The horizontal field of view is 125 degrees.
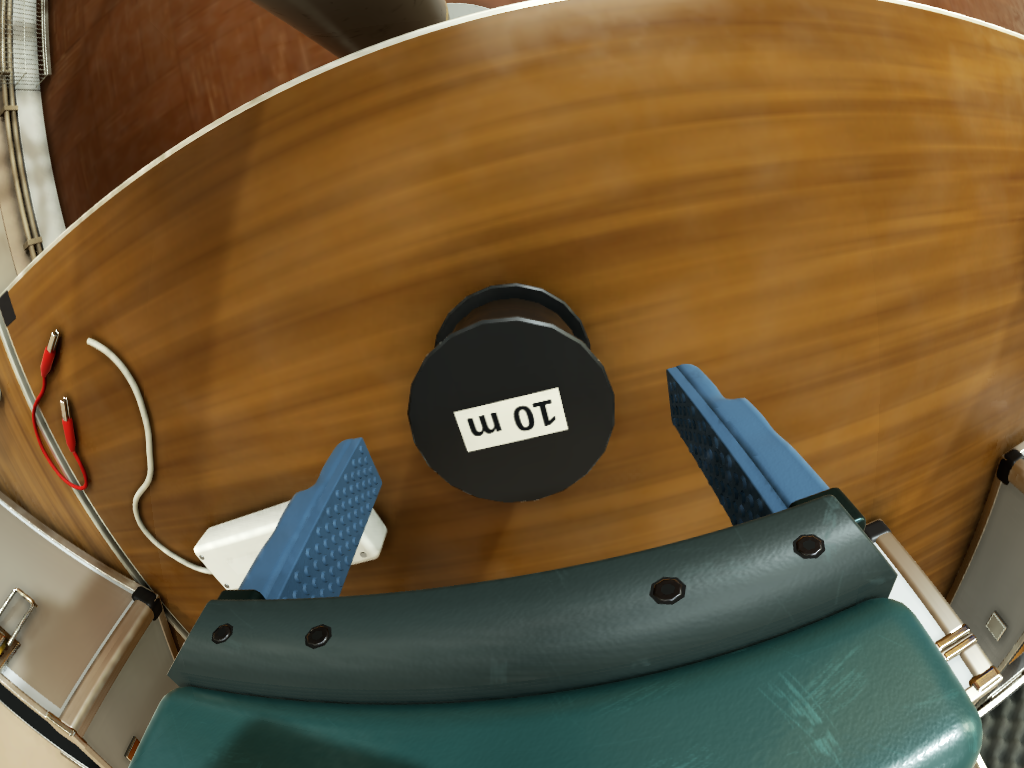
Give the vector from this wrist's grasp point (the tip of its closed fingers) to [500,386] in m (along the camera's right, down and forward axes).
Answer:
(-0.005, -0.014, 0.002)

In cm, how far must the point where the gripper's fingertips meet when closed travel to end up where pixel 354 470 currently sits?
5.4

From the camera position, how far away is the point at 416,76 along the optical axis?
0.531ft

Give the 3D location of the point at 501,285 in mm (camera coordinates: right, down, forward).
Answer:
(-4, -42, 196)

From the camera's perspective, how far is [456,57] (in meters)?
0.159

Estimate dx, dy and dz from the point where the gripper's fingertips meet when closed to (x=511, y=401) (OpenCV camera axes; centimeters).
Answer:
(-0.1, -0.9, 0.3)

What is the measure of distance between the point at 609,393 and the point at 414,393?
6.5 centimetres

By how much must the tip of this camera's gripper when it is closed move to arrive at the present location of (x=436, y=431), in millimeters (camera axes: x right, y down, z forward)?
(-27, 1, 8)

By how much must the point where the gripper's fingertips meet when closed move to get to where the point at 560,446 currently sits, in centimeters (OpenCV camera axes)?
(1.6, 0.7, 1.1)

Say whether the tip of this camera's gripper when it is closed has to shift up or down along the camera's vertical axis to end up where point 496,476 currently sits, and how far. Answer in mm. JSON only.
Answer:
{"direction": "down", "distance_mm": 18}

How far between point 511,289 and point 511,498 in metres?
0.086

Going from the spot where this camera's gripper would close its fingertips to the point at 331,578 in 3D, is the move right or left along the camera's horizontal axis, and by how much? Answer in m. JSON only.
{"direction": "left", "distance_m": 0.049}

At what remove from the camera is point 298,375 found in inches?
8.47

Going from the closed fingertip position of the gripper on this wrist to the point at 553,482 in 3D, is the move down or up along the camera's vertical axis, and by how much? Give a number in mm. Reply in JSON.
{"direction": "down", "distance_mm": 21}

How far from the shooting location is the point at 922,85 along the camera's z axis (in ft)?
0.478

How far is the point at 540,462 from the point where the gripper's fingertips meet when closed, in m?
0.020

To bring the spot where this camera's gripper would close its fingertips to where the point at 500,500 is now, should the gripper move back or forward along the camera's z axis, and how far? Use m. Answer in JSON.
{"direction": "forward", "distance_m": 0.020}

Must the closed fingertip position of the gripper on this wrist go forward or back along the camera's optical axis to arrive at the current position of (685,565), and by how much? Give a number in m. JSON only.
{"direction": "back", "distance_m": 0.095}

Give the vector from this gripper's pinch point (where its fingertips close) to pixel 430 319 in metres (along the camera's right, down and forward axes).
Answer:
(-0.037, -0.044, 0.052)

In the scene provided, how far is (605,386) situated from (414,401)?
6.4cm
